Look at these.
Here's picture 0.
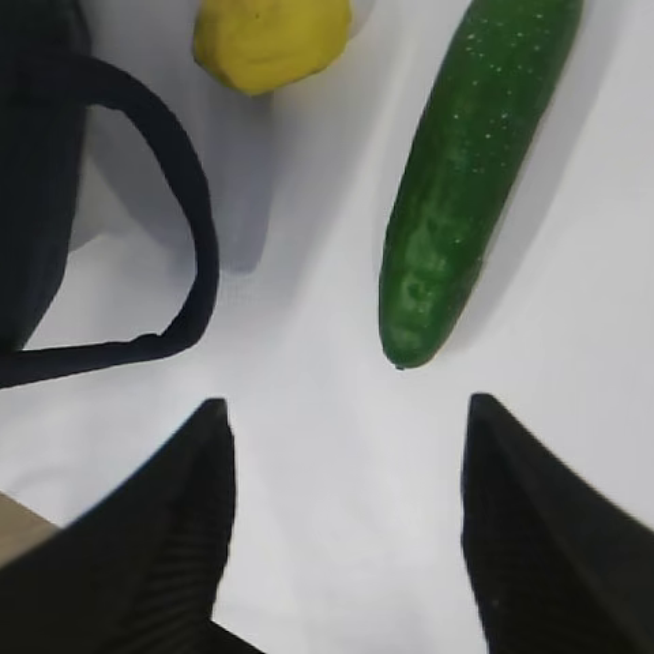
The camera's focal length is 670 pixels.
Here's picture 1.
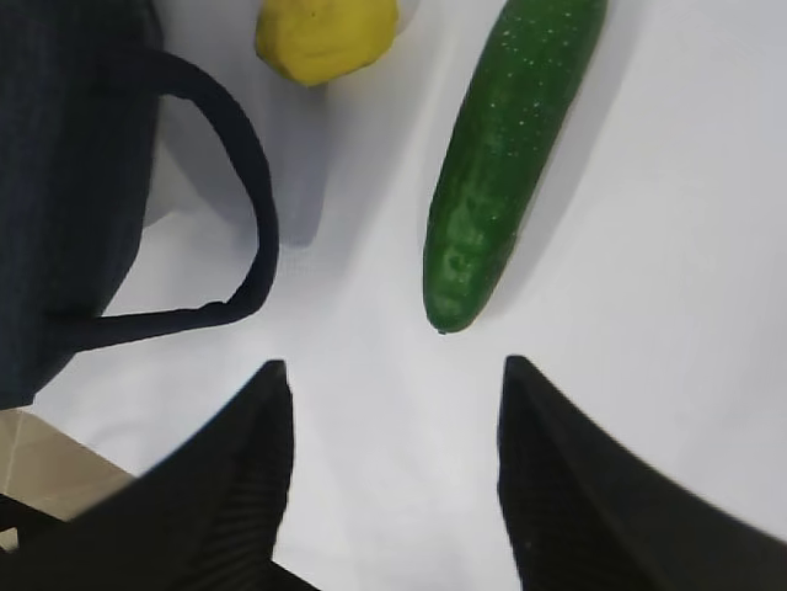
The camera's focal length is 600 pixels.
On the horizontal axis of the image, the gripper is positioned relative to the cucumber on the left.
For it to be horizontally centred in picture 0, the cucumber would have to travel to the left.
